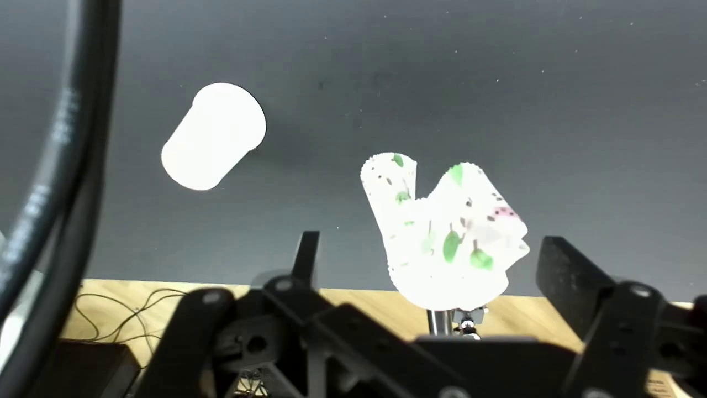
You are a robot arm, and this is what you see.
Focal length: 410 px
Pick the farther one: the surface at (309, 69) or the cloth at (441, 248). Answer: Looks like the surface at (309, 69).
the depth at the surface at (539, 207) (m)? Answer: That's 0.531 m.
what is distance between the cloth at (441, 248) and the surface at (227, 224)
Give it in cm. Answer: Estimated: 44.4 cm.
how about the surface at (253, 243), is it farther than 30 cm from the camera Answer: Yes.
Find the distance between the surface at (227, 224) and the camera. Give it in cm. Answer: It's about 59.9 cm away.
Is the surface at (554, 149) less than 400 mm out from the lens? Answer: No.
